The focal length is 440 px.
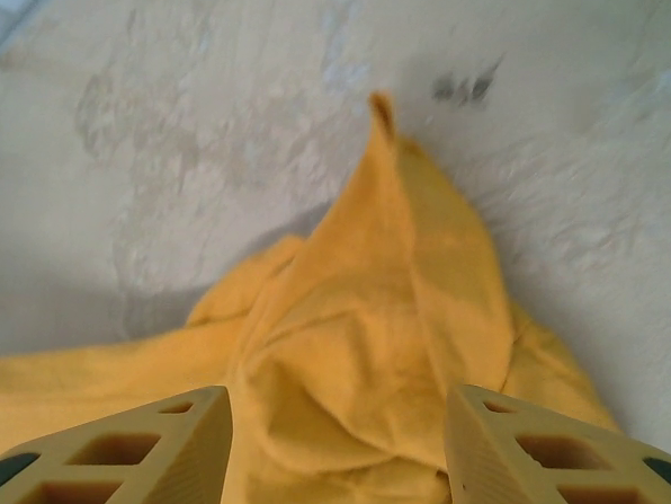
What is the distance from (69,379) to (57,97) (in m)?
0.275

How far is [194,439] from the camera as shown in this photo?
0.238ft

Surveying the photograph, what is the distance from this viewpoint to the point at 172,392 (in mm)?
290

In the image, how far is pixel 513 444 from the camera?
6.8 cm

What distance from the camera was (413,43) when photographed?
0.226 m

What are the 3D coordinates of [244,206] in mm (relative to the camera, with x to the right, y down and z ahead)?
(-59, -29, 288)

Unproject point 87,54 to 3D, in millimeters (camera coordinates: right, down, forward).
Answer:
(-226, -179, 397)

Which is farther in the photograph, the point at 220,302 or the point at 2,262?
the point at 2,262

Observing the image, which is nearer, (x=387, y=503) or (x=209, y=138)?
(x=387, y=503)

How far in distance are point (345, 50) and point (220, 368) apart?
0.202m

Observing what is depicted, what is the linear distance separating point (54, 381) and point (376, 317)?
26.4 cm

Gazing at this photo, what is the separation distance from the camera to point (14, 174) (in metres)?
0.471

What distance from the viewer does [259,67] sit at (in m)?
0.284

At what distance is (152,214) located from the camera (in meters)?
0.339

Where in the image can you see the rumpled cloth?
[372,352]

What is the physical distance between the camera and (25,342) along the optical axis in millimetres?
445

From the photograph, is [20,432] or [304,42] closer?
[304,42]

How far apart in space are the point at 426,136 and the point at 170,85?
21.3 cm
